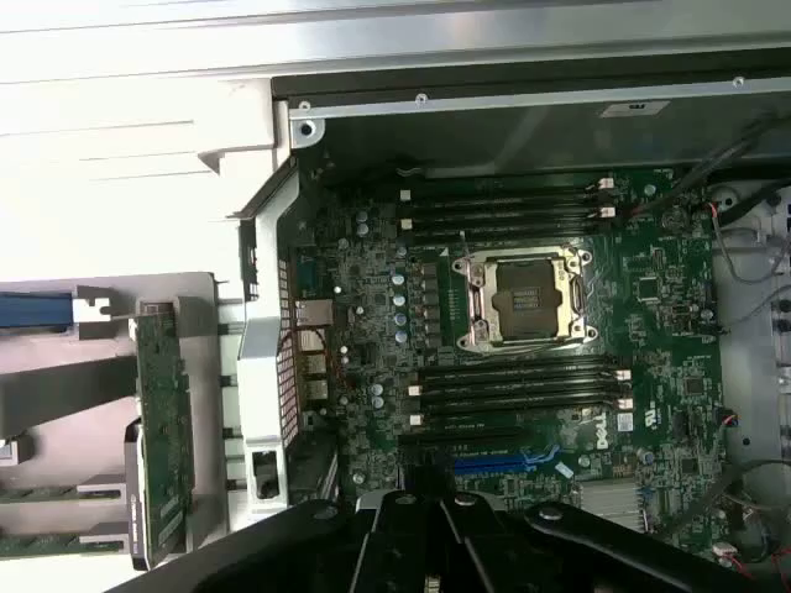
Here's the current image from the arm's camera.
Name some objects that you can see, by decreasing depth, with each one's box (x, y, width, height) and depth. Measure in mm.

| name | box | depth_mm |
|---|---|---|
| green computer motherboard | [289, 169, 435, 363] | 355 |
| blue metal part | [0, 293, 73, 36] | 280 |

